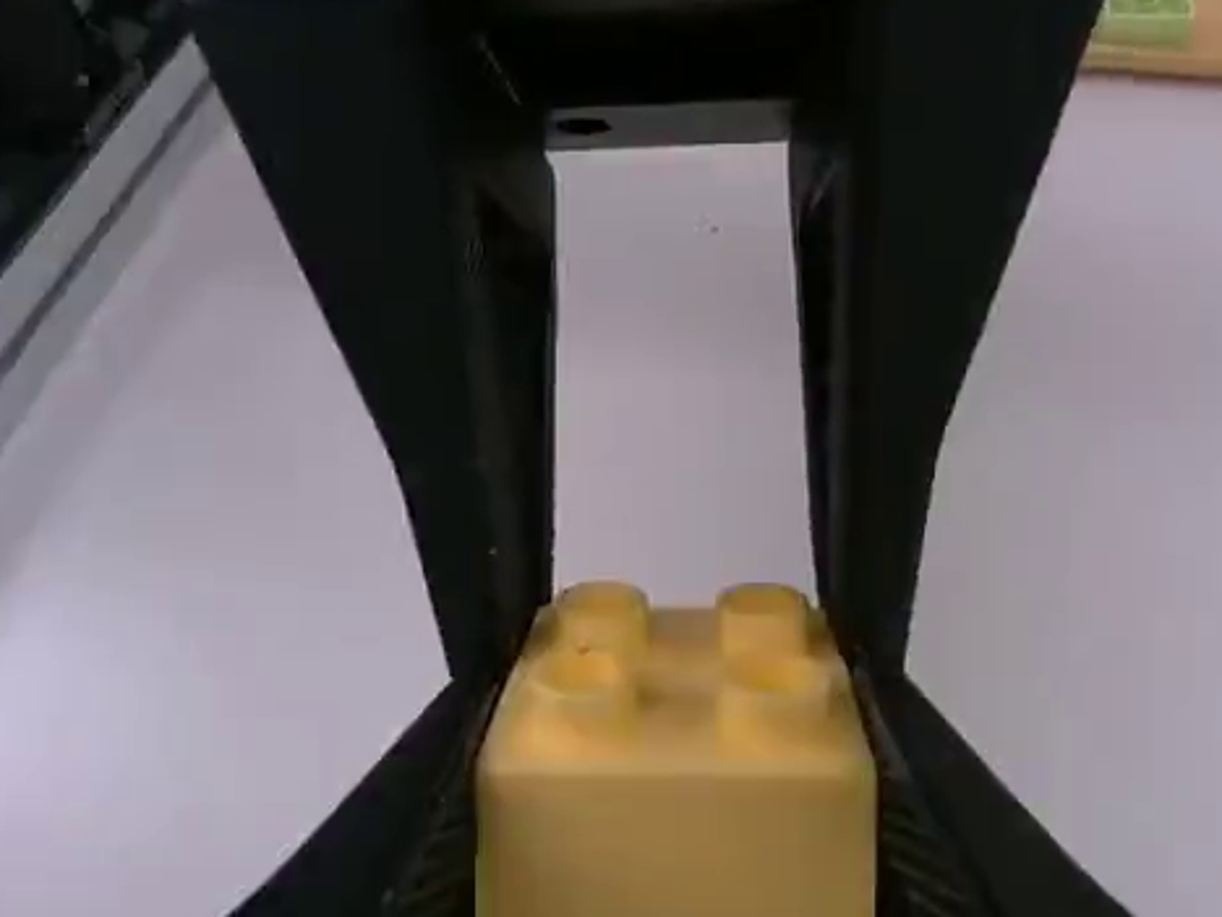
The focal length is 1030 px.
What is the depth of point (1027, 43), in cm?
8.2
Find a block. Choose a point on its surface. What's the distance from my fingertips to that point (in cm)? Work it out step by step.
Where the fingertips would meet: at (684, 730), depth: about 9.5 cm
Block: at (677, 774), depth: about 7.9 cm
Ahead = object depth - fingertip depth = 7.9 - 9.5 = -1.6 cm
Right of the fingertips: about -0.1 cm
Down from the fingertips: about -0.2 cm
Straight-line distance = sqrt(ahead^2 + right^2 + down^2) = sqrt((-1.6)^2 + (-0.1)^2 + (-0.2)^2) = 1.6 cm
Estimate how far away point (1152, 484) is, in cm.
29.8
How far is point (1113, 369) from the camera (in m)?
0.323
